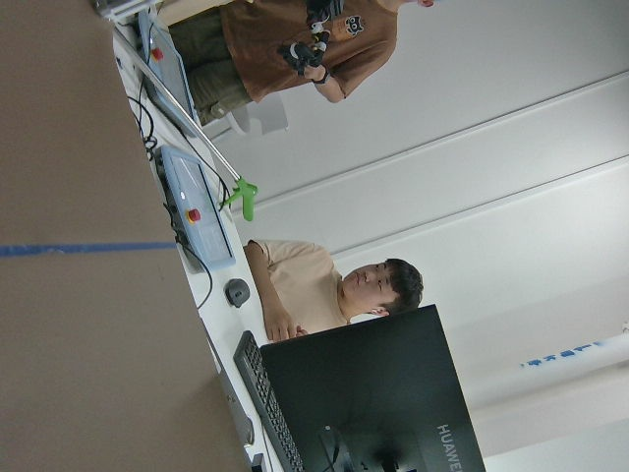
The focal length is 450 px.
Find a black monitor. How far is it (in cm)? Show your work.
Position in the image: (370, 395)
Opposite edges: (289, 428), (460, 387)
Size in the image = sqrt((460 - 289)^2 + (428 - 387)^2) = 176 px
Real size ≈ 31.4 cm
Distance from the camera = focal length * real size / size in the image = 450 * 31.4 / 176 = 80.3 cm
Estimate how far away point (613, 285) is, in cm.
243.0
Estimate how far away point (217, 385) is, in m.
0.678
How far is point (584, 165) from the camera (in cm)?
243.4
